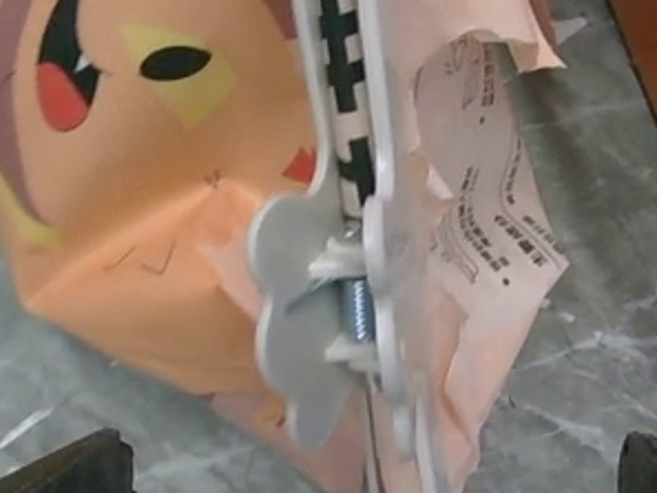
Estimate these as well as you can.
Depth to the point at [244, 166], please. Reply in plain English.
Seen from the camera, the point at [244, 166] lies at a depth of 0.191 m.

I want to know how far the point at [489, 180] is from the camera. Reply in plain English.
The camera is separated from the point at [489, 180] by 0.220 m.

Please determine how far apart the point at [598, 25] and the point at [489, 312] are. Reply in plain English.
The segment joining the point at [598, 25] and the point at [489, 312] has a length of 0.144 m.

Give me the range from the camera to the point at [598, 25]. Reply in plain English.
The z-distance from the camera to the point at [598, 25] is 0.302 m.

What distance separates the point at [489, 180] from the point at [244, 166]? Reply in plain English.
The estimated distance from the point at [244, 166] to the point at [489, 180] is 0.065 m.

Now find how far the point at [494, 171] is from the point at [520, 242]. Reply in plain English.
The vector from the point at [520, 242] to the point at [494, 171] has a length of 0.019 m.

How much distance separates the camera from the point at [489, 359]? Reply in plain English.
Judging by eye, the point at [489, 359] is 0.204 m from the camera.

From the camera's point of view, is the point at [489, 312] more than 0.26 m away? Write 1 for yes and 0 for no.
0

